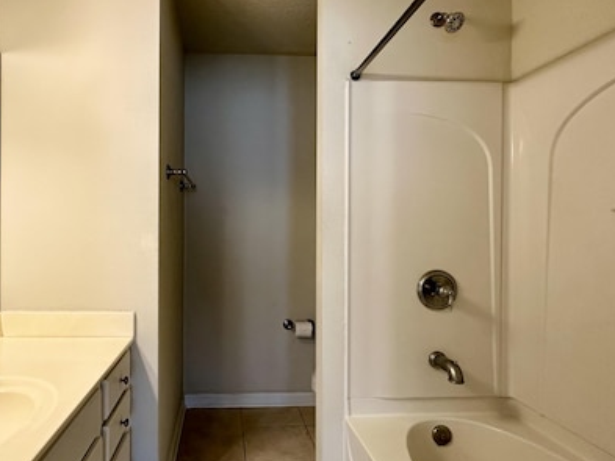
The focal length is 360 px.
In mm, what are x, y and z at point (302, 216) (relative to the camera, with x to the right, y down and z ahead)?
(-72, -101, 2577)

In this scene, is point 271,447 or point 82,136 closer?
point 82,136

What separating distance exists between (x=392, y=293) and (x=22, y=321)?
155 cm

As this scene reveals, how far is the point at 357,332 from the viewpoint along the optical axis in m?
1.60

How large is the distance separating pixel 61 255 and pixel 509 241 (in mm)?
1932

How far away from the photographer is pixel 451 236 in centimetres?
170

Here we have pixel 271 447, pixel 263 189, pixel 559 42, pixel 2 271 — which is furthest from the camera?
pixel 263 189

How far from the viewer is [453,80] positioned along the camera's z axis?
169 centimetres

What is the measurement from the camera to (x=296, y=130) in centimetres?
256

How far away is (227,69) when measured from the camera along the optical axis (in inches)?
96.4

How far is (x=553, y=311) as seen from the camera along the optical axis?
5.22ft

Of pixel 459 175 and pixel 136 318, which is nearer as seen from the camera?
pixel 136 318

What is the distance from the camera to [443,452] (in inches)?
61.5

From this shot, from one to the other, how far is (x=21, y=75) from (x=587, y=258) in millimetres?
2285

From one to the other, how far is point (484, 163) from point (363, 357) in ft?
3.31

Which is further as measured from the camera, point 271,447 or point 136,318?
point 271,447

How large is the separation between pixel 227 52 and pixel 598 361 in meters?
2.52

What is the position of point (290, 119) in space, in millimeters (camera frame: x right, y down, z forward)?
(-160, -793, 2550)

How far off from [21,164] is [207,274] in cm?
137

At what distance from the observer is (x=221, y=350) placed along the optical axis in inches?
96.0

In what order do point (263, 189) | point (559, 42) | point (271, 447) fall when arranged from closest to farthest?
point (559, 42), point (271, 447), point (263, 189)

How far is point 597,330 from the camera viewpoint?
1438 mm

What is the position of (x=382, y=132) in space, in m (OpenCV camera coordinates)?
(0.30, -0.43, 1.63)
